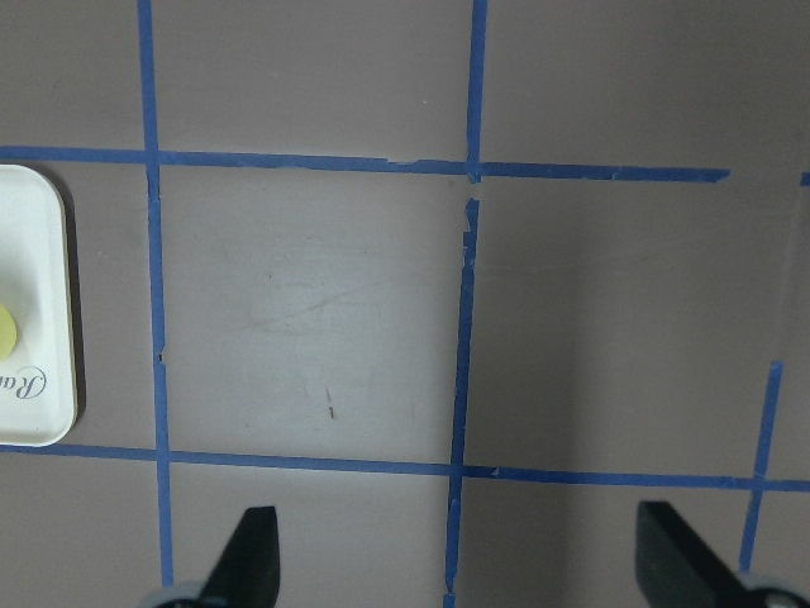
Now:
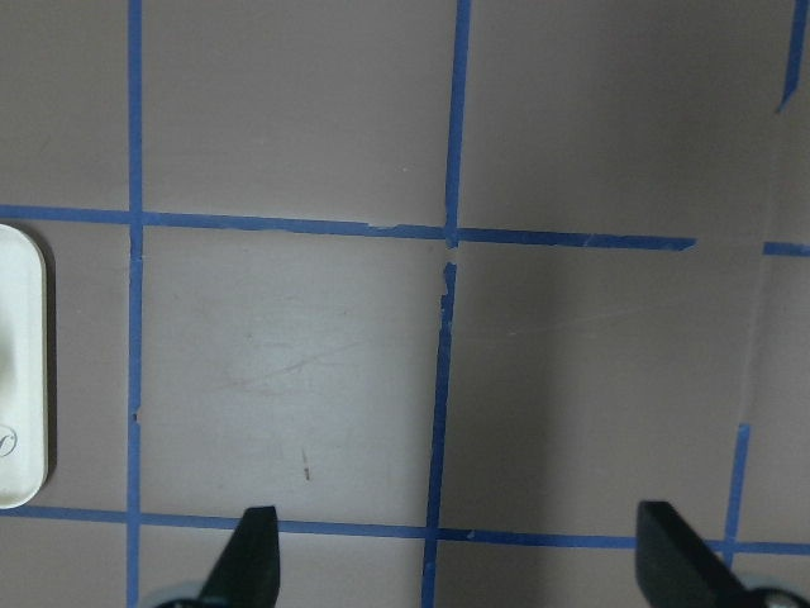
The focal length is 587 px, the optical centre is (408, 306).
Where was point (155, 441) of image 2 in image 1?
[180, 381]
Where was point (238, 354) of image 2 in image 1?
[260, 294]
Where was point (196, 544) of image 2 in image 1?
[226, 480]
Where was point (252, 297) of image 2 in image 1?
[272, 236]
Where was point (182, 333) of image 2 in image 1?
[203, 274]
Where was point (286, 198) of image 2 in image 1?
[303, 133]
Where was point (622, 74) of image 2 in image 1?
out of view
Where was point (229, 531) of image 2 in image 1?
[257, 468]
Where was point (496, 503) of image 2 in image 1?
[520, 441]
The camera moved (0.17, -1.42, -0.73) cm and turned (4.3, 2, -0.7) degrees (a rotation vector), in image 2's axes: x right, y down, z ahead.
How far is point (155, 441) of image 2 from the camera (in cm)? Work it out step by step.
Match in image 1: (180, 381)
Lens distortion: small
With the camera's turn undone = (180, 381) rotated by (-4.3, -2, 0.7) degrees = (152, 425)
Shift in y = 425 - 441 = -16 px
Pixels from centre = 425 - 306 = 119 px
Depth = (focal length * move down - pixels from centre * move ahead) / shift = (587 * (-1.42) - 119 * (-0.73)) / (-16) = (-833.54 - (-86.87)) / (-16) = -746.67 / (-16) = 46.7 cm
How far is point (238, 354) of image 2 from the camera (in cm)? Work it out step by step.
Match in image 1: (260, 294)
Lens distortion: small
With the camera's turn undone = (260, 294) rotated by (-4.3, -2, 0.7) degrees = (238, 336)
Shift in y = 336 - 354 = -18 px
Pixels from centre = 336 - 306 = 30 px
Depth = (focal length * move down - pixels from centre * move ahead) / shift = (587 * (-1.42) - 30 * (-0.73)) / (-18) = (-833.54 - (-21.9)) / (-18) = -811.64 / (-18) = 45.1 cm
